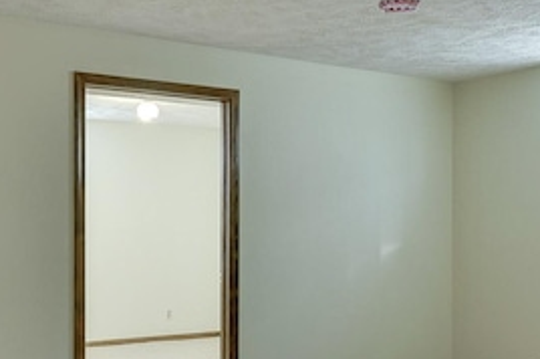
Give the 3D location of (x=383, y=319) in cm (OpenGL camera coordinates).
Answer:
(83, -103, -555)

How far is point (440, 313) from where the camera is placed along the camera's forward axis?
5.87 meters

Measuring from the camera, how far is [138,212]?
28.2 feet

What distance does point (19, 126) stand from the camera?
4.23 m

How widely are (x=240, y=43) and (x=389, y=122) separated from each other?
144cm

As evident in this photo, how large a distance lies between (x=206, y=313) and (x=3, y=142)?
505cm

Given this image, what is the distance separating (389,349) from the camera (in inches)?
219

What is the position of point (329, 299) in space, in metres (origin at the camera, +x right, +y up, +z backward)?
(0.41, -0.84, -5.30)

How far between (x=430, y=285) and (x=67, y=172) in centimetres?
290

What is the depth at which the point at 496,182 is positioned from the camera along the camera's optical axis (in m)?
5.63

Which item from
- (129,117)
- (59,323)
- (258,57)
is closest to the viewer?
(59,323)

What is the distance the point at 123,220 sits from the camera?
8482 mm

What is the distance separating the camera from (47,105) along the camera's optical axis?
4.32 meters

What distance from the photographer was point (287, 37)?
460cm

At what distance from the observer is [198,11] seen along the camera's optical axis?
13.3 feet

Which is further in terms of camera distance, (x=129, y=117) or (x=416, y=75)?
(x=129, y=117)

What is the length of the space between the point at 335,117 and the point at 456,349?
207 centimetres

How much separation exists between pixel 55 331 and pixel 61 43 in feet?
5.25

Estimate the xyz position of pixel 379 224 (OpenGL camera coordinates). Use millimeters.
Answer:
(802, -335, -5590)

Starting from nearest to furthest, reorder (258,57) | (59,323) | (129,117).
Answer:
(59,323) < (258,57) < (129,117)

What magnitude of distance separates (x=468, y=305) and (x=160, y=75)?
9.56 feet

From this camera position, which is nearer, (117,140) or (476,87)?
(476,87)
